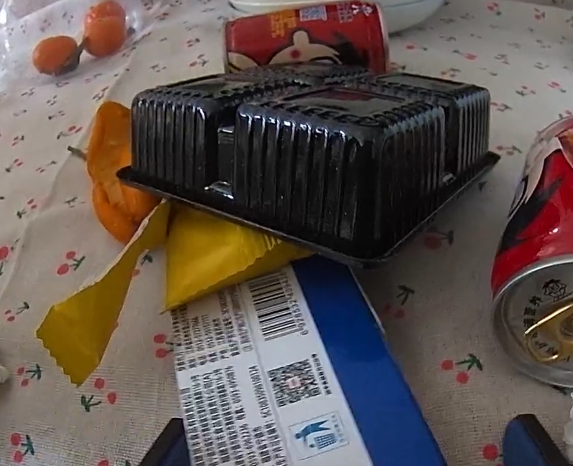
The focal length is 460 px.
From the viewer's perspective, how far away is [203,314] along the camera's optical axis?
13.1cm

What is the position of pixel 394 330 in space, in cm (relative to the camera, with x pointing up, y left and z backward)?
(-3.0, -3.3, -13.7)

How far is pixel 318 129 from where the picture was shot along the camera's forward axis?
0.11 meters

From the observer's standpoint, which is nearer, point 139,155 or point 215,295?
point 215,295

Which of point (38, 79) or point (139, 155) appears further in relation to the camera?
point (38, 79)

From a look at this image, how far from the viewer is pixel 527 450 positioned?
0.07 m

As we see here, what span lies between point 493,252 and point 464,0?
317 mm

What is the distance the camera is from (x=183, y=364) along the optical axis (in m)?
0.12

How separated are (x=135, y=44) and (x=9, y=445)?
1.063 feet

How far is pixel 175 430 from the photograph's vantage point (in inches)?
3.93

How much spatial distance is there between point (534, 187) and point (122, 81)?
0.922 ft

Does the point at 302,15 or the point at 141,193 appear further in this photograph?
the point at 302,15

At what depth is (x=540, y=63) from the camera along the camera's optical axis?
0.29 m

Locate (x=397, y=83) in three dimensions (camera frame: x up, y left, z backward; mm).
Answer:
(54, -38, -156)

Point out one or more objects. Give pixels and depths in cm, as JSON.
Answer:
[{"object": "blue box", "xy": [304, 403], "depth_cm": 10.6}]

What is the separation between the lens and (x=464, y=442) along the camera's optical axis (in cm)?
10.8

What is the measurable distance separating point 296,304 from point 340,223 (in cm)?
2.7

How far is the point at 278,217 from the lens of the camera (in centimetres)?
12.7
